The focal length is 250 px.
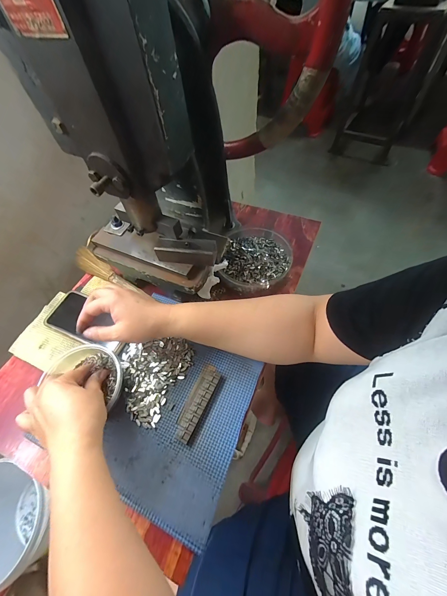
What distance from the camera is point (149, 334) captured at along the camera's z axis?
0.33 meters

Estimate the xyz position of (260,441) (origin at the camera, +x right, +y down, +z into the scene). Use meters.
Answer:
(0.147, 0.570, 1.008)

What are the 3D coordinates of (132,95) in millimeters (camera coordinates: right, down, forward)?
(-82, -183, 229)

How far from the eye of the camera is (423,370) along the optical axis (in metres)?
0.21

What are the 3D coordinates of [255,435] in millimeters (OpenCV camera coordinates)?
(129, 552, 1017)

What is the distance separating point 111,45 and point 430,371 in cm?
36.8

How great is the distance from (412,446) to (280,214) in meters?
0.47

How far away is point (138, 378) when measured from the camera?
380 millimetres

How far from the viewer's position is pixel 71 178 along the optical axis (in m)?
0.55

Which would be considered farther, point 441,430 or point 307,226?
point 307,226

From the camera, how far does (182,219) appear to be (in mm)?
467

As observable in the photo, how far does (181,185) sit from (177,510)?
1.495 feet

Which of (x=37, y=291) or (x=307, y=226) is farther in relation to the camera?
(x=37, y=291)

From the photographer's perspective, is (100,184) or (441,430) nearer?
(441,430)

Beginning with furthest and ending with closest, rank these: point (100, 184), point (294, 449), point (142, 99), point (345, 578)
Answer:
point (294, 449), point (100, 184), point (142, 99), point (345, 578)

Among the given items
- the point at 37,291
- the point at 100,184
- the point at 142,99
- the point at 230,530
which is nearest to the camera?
the point at 142,99

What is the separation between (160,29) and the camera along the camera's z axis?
20.5 cm

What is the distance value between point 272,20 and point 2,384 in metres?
0.66

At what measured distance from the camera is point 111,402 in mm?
343

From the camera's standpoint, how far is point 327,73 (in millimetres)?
327

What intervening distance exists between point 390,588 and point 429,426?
0.11 m

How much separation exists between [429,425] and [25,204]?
681 millimetres

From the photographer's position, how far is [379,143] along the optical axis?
6.337 feet
